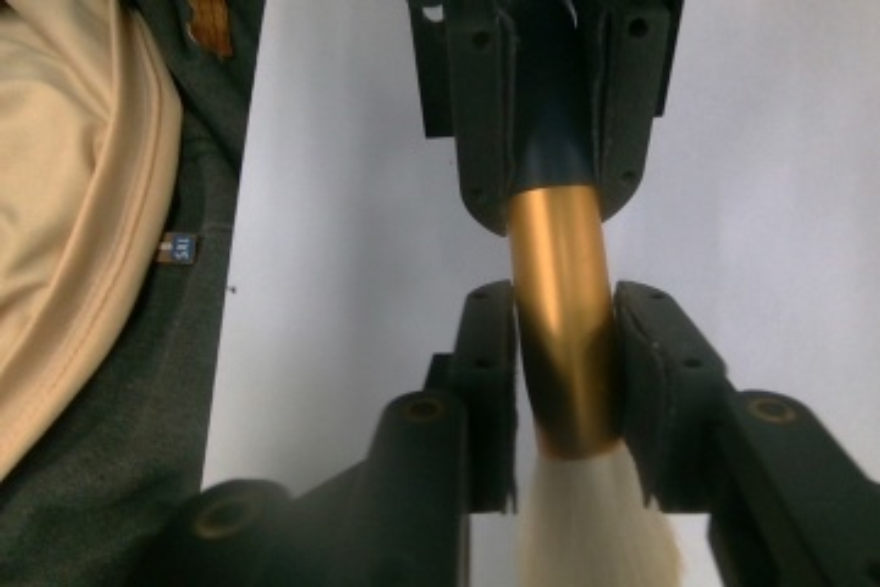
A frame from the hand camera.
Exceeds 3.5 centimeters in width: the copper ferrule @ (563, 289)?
nope
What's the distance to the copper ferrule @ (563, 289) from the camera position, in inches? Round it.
I'd estimate 3 inches.
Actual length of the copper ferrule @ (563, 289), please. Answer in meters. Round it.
0.04 meters.
